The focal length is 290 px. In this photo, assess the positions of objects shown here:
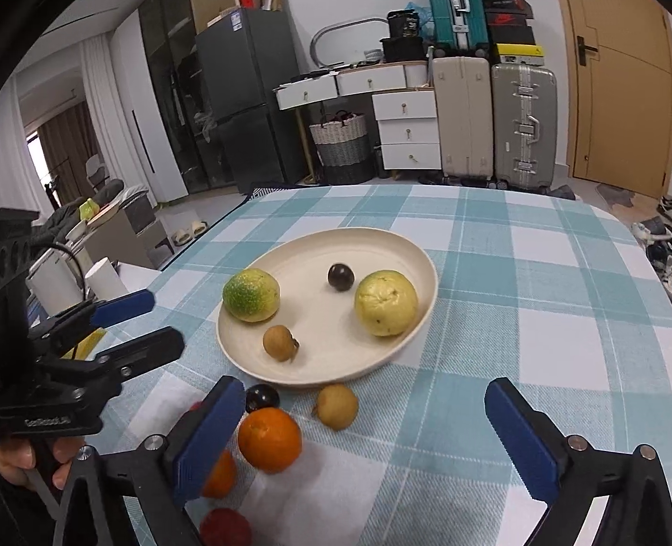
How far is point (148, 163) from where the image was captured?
266.6 cm

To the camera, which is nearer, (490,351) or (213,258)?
(490,351)

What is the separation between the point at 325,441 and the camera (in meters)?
0.168

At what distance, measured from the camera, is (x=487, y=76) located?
1085mm

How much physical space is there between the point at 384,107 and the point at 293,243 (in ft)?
4.922

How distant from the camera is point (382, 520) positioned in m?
0.117

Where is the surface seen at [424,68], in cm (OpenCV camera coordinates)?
(44.2, -113.9, 125.3)

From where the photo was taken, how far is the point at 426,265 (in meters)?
0.253

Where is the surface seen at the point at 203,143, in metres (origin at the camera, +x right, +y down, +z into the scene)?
(-1.215, -1.188, 2.266)

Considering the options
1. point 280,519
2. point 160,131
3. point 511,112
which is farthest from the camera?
point 160,131

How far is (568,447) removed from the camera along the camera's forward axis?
0.160ft

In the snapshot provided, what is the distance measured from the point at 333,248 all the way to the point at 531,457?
0.971ft

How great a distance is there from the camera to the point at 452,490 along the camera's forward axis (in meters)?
0.121

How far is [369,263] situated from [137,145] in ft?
11.748

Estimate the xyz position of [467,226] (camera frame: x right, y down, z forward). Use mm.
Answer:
(162, -60, 333)

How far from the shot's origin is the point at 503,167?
53.19 inches

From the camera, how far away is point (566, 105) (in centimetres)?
124.6

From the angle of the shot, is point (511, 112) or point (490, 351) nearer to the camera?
point (490, 351)

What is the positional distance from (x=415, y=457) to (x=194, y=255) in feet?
1.496

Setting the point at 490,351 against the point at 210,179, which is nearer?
the point at 490,351

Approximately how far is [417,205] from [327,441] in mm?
341

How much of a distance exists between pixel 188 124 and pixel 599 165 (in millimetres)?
3364

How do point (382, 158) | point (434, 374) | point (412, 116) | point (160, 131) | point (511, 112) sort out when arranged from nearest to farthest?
1. point (434, 374)
2. point (511, 112)
3. point (412, 116)
4. point (382, 158)
5. point (160, 131)
